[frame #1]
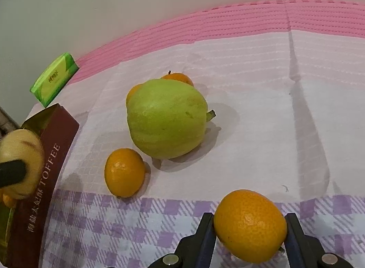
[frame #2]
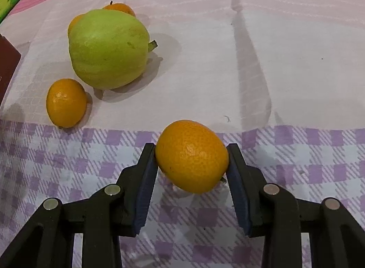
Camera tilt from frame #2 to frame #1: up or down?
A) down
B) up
B)
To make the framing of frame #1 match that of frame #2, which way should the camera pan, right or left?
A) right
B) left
A)
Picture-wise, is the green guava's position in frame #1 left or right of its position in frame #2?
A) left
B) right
B)
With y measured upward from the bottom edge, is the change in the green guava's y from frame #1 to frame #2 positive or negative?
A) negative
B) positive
B)
